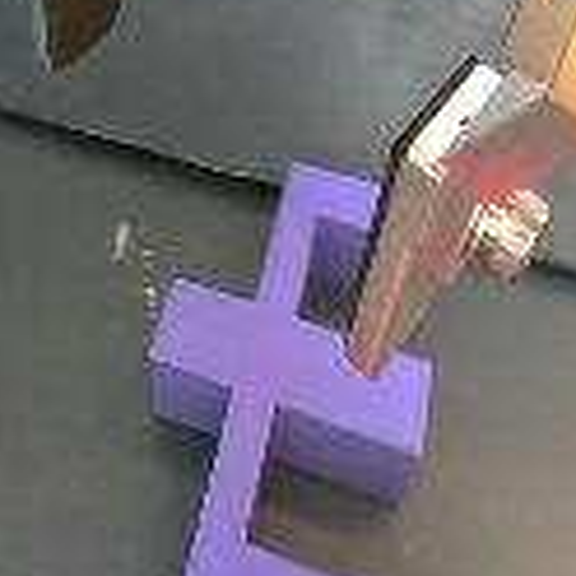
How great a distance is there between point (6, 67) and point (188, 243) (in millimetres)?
120

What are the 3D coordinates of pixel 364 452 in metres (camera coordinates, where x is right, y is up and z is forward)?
(0.027, -0.045, 0.269)

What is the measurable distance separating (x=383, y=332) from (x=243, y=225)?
0.682ft

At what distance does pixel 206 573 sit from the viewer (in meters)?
0.23

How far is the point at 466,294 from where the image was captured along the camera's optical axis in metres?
0.34

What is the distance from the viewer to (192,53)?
0.34 meters

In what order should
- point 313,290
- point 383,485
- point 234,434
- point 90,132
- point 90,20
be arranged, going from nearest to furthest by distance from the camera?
point 90,20 → point 234,434 → point 383,485 → point 313,290 → point 90,132

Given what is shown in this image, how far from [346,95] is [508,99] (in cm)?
23.3

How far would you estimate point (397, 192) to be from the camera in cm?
12.9

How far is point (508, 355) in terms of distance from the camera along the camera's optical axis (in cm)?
32.4

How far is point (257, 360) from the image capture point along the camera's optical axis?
0.892ft

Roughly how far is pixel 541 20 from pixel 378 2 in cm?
24.1

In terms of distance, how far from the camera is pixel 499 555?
0.28 metres

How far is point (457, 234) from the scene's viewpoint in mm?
125

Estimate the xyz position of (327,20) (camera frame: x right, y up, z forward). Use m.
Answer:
(0.017, 0.091, 0.338)

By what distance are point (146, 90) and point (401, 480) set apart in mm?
181

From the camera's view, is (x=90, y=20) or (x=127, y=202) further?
(x=127, y=202)

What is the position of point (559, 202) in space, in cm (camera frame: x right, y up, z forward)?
(11.6, 2.8, 33.8)

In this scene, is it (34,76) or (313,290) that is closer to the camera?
(313,290)

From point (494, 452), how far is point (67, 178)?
213 millimetres

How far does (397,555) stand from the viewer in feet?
0.90

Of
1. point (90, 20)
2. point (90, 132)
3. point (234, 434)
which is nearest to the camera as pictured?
point (90, 20)

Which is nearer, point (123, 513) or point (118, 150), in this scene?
point (123, 513)
